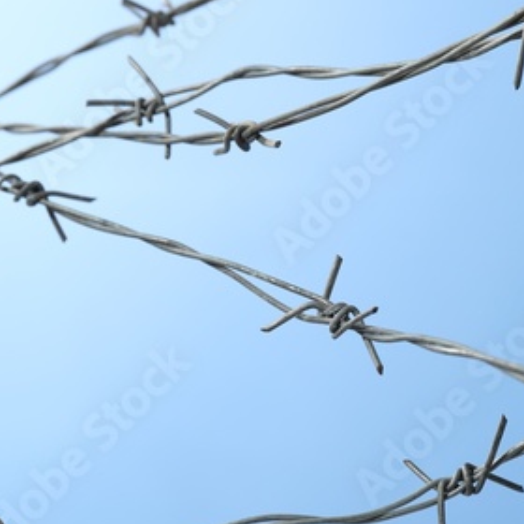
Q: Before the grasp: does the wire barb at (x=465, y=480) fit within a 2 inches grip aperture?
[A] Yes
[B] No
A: [A]
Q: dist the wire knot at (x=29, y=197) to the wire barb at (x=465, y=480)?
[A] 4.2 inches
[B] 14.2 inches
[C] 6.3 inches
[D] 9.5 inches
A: [C]
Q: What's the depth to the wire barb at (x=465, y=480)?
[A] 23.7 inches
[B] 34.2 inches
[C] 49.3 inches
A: [A]
